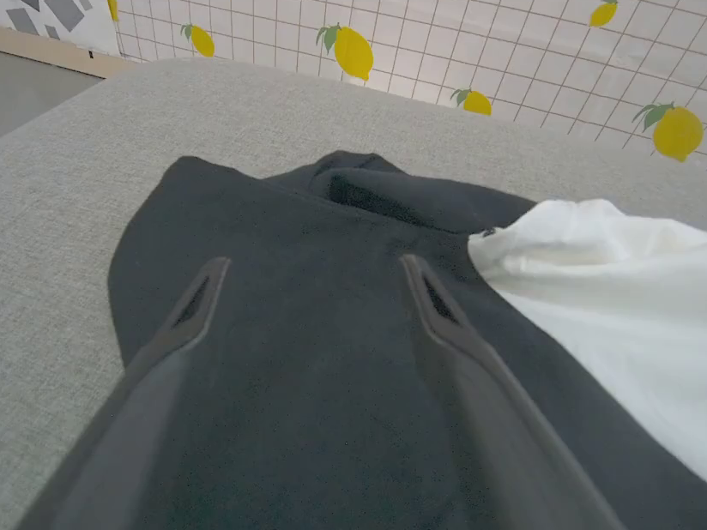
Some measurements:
Question: Kindly provide the distance between the spot at pixel (703, 261) and the spot at pixel (703, 442). Report lengths in cm. No need to be exact. Answer in a sentence.
Answer: The segment joining the spot at pixel (703, 261) and the spot at pixel (703, 442) has a length of 7 centimetres.

Question: The spot at pixel (220, 150) is how far from the camera? Report lengths in cm. No need to be exact. Answer in a sentence.
Answer: The scene depth at the spot at pixel (220, 150) is 25 centimetres.

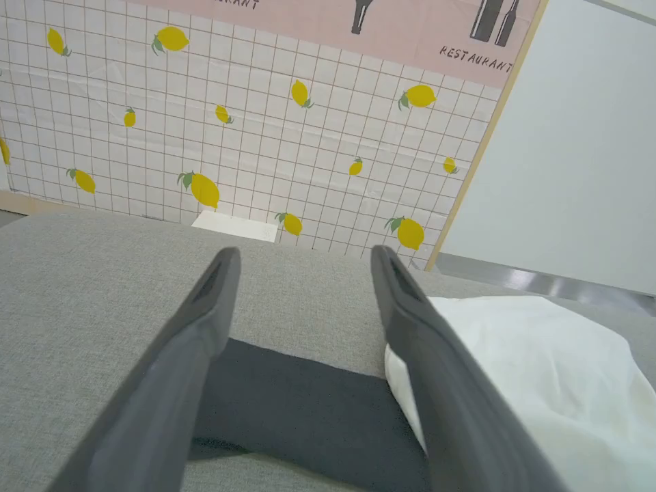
Question: Kindly provide the distance between the spot at pixel (288, 378) and the spot at pixel (102, 326). Report lengths in cm. No need to be exact. Answer in a sentence.
Answer: The segment joining the spot at pixel (288, 378) and the spot at pixel (102, 326) has a length of 15 centimetres.

Question: The spot at pixel (288, 378) is how far from the camera? Report lengths in cm. No need to be exact. Answer in a sentence.
Answer: The scene depth at the spot at pixel (288, 378) is 25 centimetres.

